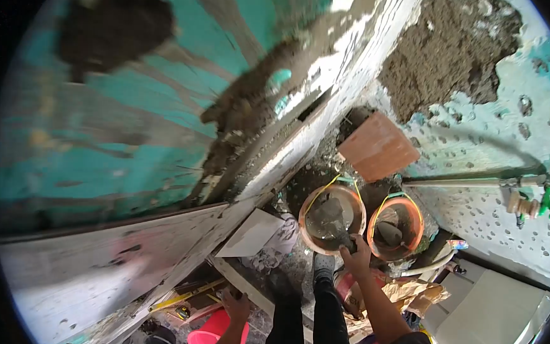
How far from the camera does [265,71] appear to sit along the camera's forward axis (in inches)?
5.35

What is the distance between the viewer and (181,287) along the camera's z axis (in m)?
0.79

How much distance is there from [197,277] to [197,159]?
41.35 inches

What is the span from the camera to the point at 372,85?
55.2 centimetres

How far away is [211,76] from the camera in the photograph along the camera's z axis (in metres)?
0.09

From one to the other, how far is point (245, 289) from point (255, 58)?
97.0 centimetres

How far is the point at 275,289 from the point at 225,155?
3.004ft

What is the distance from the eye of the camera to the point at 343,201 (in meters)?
0.81

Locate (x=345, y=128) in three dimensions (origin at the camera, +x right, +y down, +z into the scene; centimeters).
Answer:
(35.9, -22.5, 94.0)

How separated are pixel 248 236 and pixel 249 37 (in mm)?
885

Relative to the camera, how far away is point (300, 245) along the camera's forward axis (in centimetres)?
94.9

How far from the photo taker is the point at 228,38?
0.08 m

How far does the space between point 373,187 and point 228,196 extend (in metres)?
0.89

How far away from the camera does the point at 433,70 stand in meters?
0.30

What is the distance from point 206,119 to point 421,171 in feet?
2.89

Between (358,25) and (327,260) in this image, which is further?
(327,260)

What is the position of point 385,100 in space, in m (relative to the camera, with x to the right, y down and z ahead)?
(0.379, -0.252, 0.568)

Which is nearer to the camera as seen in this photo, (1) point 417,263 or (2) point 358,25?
(2) point 358,25

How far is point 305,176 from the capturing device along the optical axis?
976 millimetres

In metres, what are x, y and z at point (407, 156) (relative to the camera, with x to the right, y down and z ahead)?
(0.535, -0.065, 0.657)
